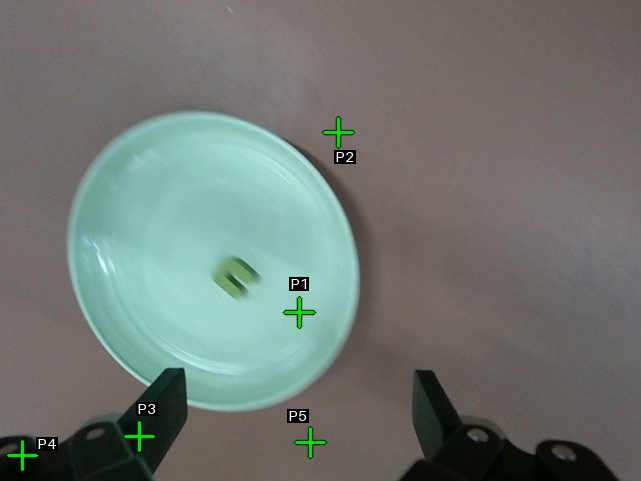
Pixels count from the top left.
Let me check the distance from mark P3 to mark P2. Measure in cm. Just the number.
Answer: 19.5
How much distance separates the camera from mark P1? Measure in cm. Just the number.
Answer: 26.9
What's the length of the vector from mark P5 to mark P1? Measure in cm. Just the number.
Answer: 11.1
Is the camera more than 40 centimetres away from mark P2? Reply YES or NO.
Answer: NO
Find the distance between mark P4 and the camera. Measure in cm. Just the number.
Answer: 9.5
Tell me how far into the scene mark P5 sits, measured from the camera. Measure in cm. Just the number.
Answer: 29.9
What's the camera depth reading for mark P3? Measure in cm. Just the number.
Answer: 11.4
